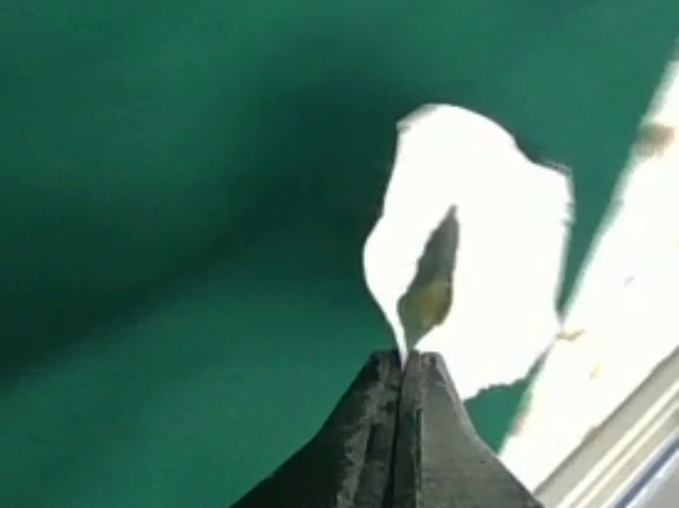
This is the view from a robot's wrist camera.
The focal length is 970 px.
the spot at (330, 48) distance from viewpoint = 0.153 meters
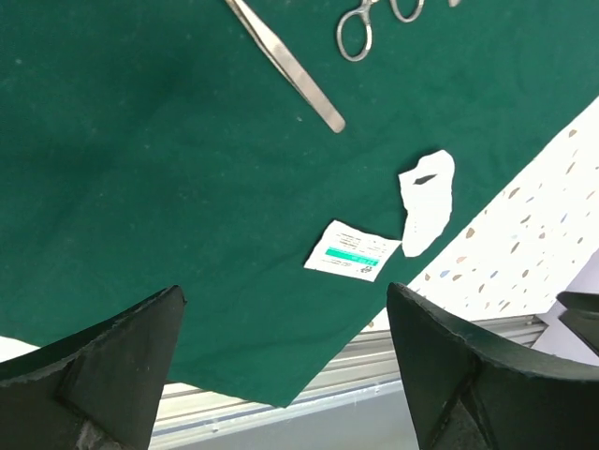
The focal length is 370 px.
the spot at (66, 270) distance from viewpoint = 0.206 meters
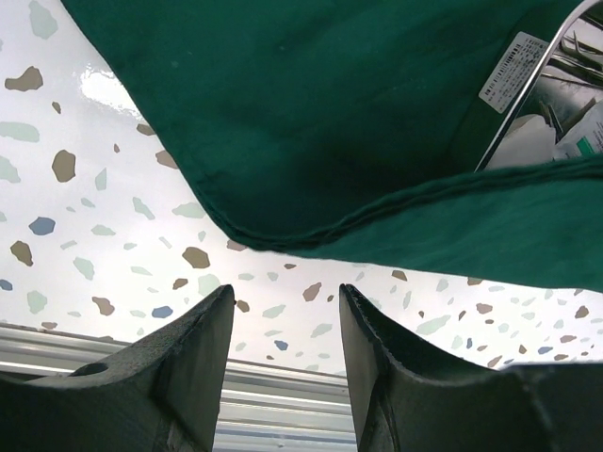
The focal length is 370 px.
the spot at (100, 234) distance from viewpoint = 0.237 meters
